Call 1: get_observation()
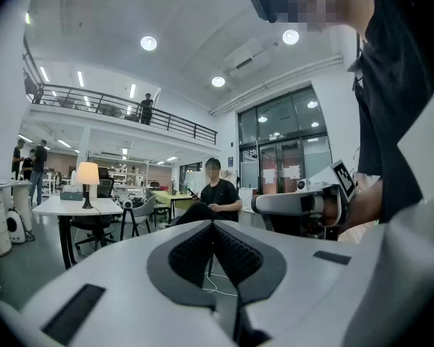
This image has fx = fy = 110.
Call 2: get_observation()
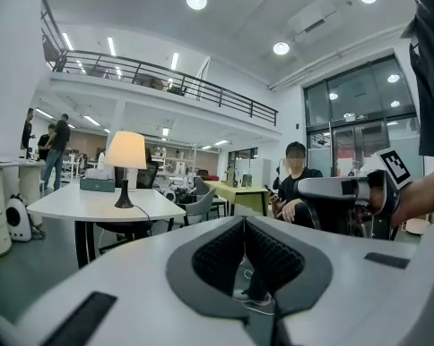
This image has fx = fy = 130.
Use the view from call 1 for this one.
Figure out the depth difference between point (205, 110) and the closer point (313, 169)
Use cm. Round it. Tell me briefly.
Point (205, 110) is 227 centimetres farther back.
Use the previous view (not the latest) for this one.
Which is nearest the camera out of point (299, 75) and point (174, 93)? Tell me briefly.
Closer: point (299, 75)
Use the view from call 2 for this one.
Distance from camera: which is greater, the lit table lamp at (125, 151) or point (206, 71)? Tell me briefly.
Point (206, 71) is farther.
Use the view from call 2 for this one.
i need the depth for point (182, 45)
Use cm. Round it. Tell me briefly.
I'd say 322 centimetres.
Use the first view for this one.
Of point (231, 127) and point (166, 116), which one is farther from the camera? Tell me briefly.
Point (231, 127) is the farther one.
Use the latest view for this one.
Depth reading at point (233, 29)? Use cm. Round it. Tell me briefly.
About 286 centimetres.
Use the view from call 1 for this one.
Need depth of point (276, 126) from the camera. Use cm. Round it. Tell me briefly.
Depth: 387 centimetres.
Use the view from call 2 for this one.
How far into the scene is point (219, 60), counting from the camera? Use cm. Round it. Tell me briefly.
369 centimetres, roughly.
